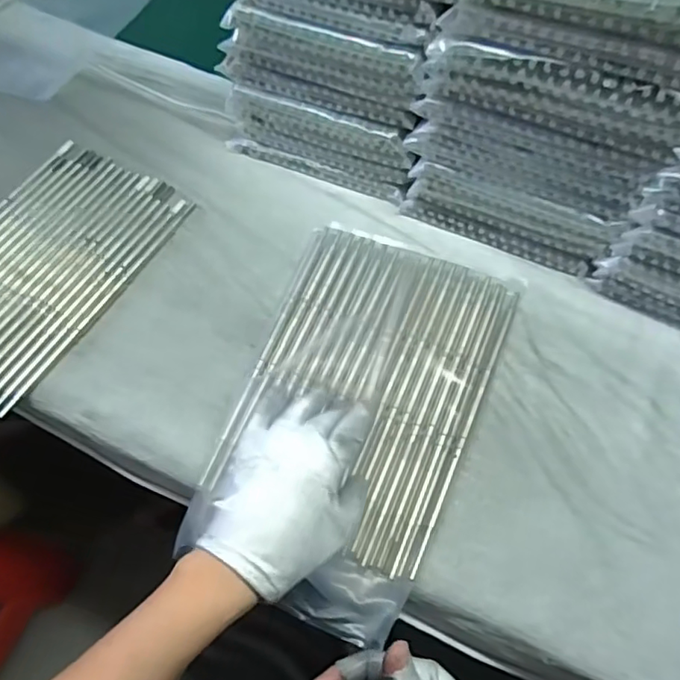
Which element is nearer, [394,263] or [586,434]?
[586,434]

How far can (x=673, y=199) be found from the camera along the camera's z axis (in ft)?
1.445

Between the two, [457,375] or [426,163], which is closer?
[457,375]

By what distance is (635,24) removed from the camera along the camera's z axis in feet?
1.268

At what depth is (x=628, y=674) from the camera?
0.362 meters

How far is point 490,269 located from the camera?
1.756 feet

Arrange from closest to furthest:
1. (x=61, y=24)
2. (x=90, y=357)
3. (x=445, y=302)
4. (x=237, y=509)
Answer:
(x=237, y=509), (x=90, y=357), (x=445, y=302), (x=61, y=24)

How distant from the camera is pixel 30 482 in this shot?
27.46 inches

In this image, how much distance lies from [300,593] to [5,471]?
488mm

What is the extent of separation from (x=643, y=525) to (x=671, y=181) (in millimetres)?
235

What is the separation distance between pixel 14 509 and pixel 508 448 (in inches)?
24.18

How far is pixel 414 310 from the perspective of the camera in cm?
48.9

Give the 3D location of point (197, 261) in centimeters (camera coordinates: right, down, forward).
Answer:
(-13.0, -6.9, 51.6)

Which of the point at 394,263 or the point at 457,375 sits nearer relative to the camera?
the point at 457,375

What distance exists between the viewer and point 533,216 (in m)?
0.514

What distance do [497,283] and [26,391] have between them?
0.403m

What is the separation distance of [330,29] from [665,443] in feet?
1.337

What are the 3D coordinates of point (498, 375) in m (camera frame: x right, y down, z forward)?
(0.123, 0.030, 0.475)

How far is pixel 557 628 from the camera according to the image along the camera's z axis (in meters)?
0.373

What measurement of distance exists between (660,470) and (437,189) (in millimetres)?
286

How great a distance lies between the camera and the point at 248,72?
54.6cm

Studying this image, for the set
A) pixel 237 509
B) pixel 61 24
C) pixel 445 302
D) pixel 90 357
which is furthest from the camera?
pixel 61 24

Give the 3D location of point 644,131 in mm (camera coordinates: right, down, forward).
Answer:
(198, -135, 425)
